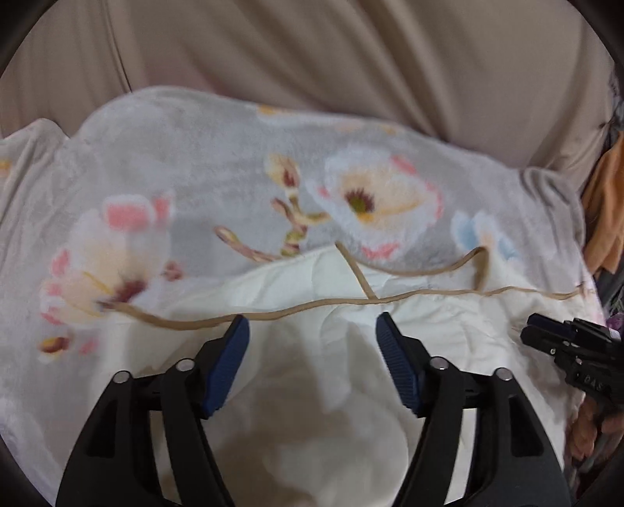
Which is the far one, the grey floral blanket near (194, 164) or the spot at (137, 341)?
My answer is the grey floral blanket near (194, 164).
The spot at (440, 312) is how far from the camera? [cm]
I'd say 18.3 centimeters.
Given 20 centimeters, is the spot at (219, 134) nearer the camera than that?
no
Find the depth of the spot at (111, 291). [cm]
15.7 centimeters, roughly.
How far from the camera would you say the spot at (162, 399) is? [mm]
Close to 54 millimeters.
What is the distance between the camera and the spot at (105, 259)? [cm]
17.0 centimeters.
